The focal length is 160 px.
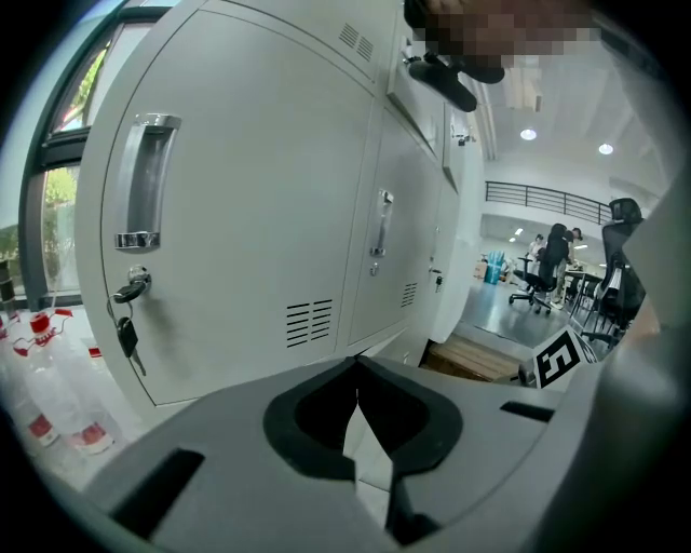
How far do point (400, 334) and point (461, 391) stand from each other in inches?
15.52

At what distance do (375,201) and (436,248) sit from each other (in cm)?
34.1

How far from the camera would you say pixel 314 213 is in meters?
0.17

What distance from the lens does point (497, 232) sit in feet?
13.83

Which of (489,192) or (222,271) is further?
(489,192)

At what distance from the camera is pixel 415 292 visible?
0.43 meters

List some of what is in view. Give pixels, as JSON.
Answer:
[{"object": "key", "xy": [127, 335]}]

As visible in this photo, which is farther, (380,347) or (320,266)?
(380,347)

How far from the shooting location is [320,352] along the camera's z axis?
0.774ft

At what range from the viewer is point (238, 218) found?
12.2cm

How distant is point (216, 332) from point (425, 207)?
0.45 metres

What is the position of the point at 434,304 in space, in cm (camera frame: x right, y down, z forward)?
(34.7, 11.0, 61.5)

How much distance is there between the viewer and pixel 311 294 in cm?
19.9

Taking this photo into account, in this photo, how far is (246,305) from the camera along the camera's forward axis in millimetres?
146

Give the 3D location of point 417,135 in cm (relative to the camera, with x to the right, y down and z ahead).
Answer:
(14.6, -30.3, 26.9)

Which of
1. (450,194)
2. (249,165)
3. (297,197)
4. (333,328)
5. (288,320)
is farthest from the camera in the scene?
(450,194)

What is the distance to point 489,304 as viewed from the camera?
1410 mm

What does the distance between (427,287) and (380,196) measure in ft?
1.19
